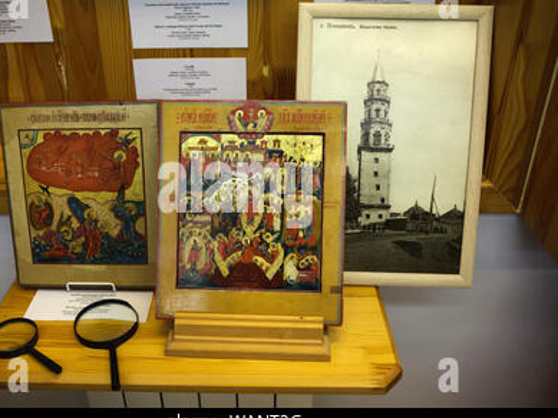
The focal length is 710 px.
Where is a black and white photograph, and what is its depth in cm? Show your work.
Location: (400, 135)
Endpoints: (389, 20), (415, 273)
Apparent size = √((415 − 389)² + (273 − 20)²) = 254 px
Real size ≈ 37.8 cm
Depth = focal length × real size / apparent size = 710 × 37.8 / 254 = 105.7 cm
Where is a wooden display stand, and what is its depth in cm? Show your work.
Location: (248, 336)
Endpoints: (168, 333), (329, 341)
Apparent size = √((329 − 168)² + (341 − 333)²) = 161 px
Real size ≈ 22.4 cm
Depth = focal length × real size / apparent size = 710 × 22.4 / 161 = 98.8 cm
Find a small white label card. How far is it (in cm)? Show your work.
Location: (79, 302)
Endpoints: (27, 308), (151, 299)
Apparent size = √((151 − 27)² + (308 − 299)²) = 124 px
Real size ≈ 19.0 cm
Depth = focal length × real size / apparent size = 710 × 19.0 / 124 = 108.8 cm
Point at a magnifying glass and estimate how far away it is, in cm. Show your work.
Location: (106, 329)
Endpoints: (105, 299), (112, 389)
Apparent size = √((112 − 105)² + (389 − 299)²) = 90 px
Real size ≈ 13.5 cm
Depth = focal length × real size / apparent size = 710 × 13.5 / 90 = 106.5 cm
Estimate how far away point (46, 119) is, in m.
1.04
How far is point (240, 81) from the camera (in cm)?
114.1
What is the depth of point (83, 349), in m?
1.02
